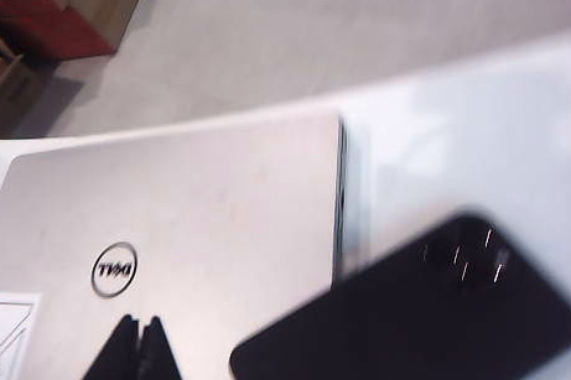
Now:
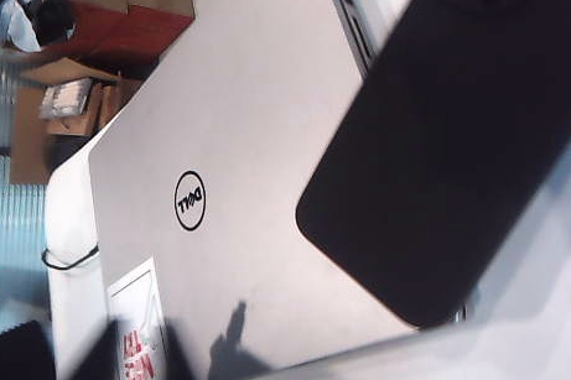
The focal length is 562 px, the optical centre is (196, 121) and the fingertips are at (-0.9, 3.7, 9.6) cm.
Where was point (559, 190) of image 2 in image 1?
out of view
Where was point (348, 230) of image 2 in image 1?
out of view
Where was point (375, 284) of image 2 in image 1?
out of view
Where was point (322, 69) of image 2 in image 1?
[301, 253]
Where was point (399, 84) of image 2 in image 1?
[360, 308]
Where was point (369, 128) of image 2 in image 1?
[324, 327]
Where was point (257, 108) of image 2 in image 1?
[227, 241]
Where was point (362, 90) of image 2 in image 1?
[330, 295]
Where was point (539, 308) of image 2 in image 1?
out of view
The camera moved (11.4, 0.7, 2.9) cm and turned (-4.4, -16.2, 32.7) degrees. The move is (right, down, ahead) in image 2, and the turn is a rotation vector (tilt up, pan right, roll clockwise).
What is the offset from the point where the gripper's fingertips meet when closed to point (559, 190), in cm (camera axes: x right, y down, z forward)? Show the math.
In image 1: out of view, so can't triangulate
Estimated depth ≈ 20.2 cm
Right of the camera ≈ 12.9 cm
Down from the camera ≈ 2.4 cm
From the fingertips = (right, down, depth) − fingertips = (12.9, 2.4, 20.2) − (-0.9, 3.7, 9.6) = (13.8, -1.3, 10.6) cm
Would closing now pinch that exact spot? no
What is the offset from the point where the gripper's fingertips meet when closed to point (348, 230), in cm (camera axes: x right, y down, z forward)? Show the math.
In image 1: out of view, so can't triangulate
Estimated depth ≈ 24.2 cm
Right of the camera = (x − centre x) × depth ÷ focal length = (348 − 196) × 24.2 ÷ 562 = 6.5 cm
Down from the camera = (y − centre y) × depth ÷ focal length = (230 − 121) × 24.2 ÷ 562 = 4.7 cm
From the fingertips = (right, down, depth) − fingertips = (6.5, 4.7, 24.2) − (-0.9, 3.7, 9.6) = (7.4, 1.0, 14.6) cm
Would closing now pinch that exact spot? no
